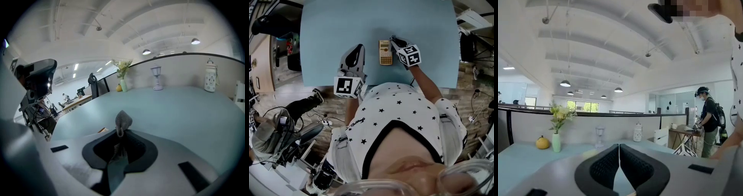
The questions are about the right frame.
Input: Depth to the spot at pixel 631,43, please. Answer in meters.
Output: 2.91
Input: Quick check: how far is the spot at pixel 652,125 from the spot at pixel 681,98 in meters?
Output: 4.53
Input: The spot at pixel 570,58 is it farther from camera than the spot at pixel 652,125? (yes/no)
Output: yes
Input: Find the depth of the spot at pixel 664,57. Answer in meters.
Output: 3.32
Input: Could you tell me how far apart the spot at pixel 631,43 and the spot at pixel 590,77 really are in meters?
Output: 3.44
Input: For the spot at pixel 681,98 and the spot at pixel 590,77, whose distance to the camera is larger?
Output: spot at pixel 590,77
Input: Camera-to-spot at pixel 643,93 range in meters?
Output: 4.86
